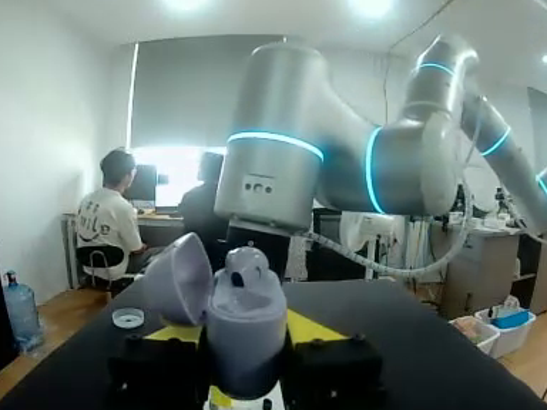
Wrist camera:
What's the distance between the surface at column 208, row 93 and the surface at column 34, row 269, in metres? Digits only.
2.26
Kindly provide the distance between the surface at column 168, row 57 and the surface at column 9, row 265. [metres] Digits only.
2.49
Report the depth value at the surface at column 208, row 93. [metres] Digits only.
2.77
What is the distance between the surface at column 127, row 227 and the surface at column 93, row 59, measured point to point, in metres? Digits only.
1.95
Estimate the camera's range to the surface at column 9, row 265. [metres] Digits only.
1.43
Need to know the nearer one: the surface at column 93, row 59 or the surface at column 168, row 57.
surface at column 93, row 59
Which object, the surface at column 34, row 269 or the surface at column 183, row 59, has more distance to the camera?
surface at column 183, row 59
